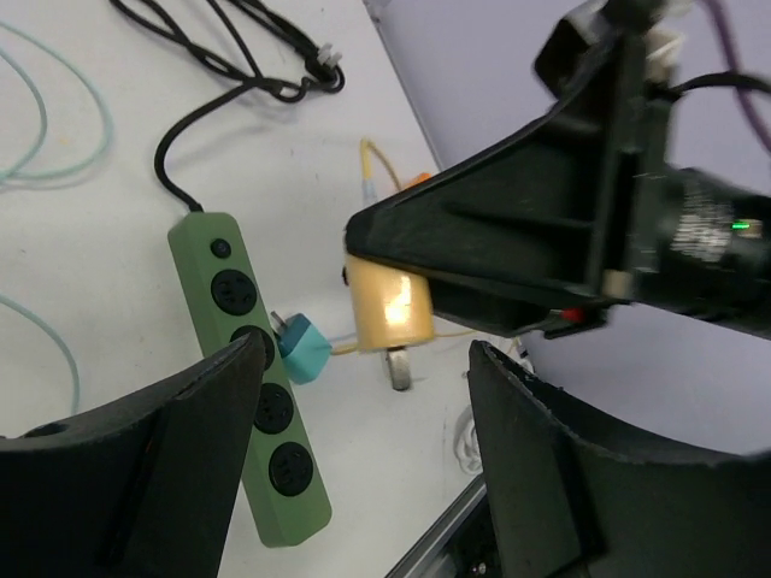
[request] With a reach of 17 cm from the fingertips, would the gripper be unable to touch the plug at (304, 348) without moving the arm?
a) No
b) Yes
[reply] b
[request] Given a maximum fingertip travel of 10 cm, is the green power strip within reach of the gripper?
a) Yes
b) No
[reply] b
